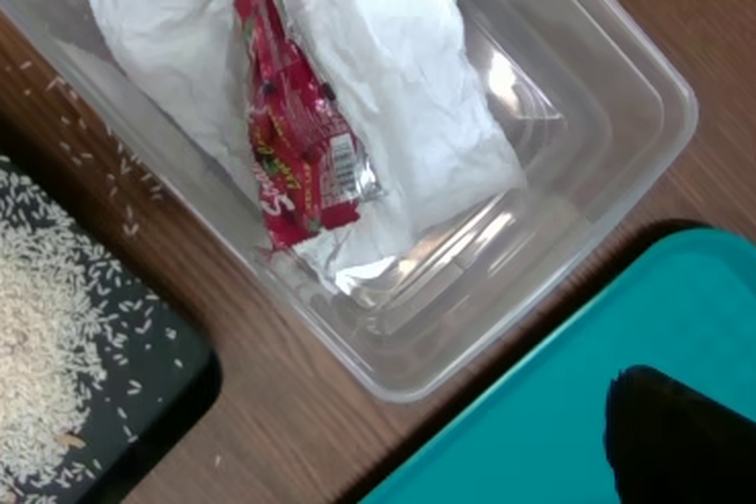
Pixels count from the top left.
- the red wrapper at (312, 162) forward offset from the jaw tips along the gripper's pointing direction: 219 mm
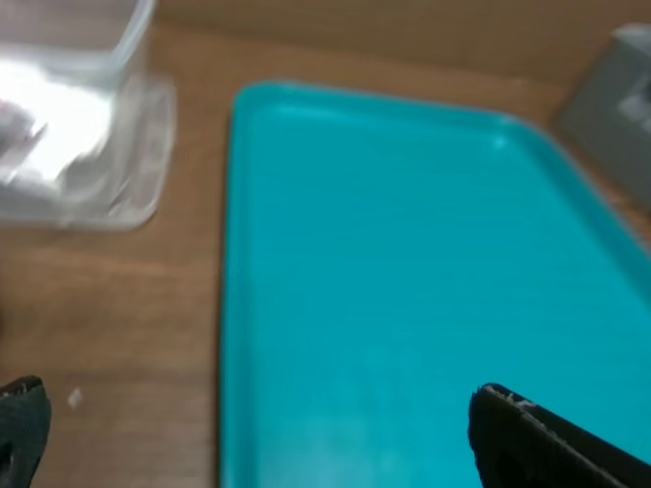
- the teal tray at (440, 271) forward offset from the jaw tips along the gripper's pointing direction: 179 mm
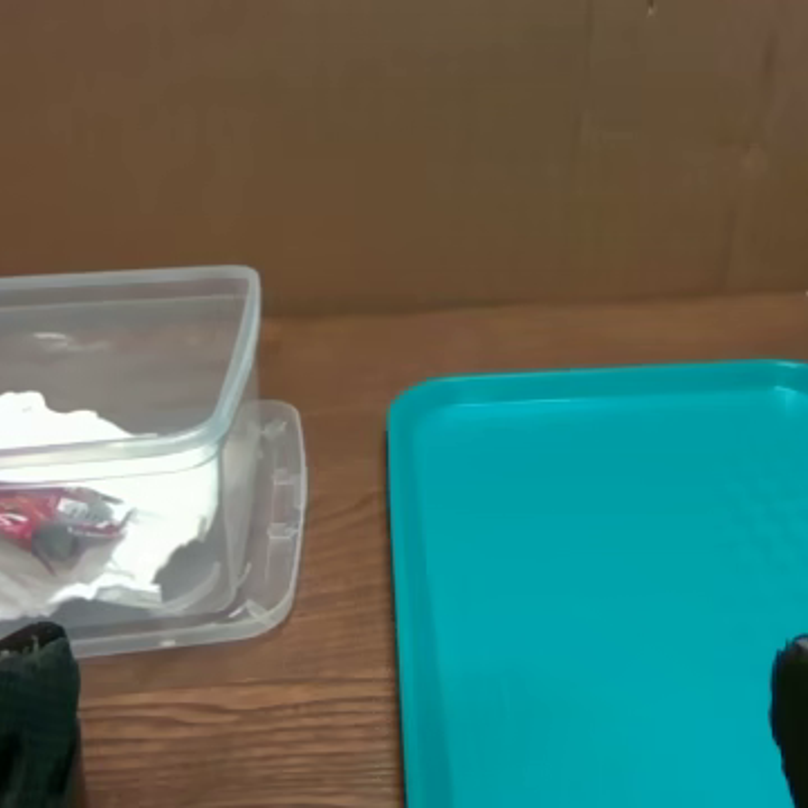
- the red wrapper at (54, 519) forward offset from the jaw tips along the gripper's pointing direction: 159 mm
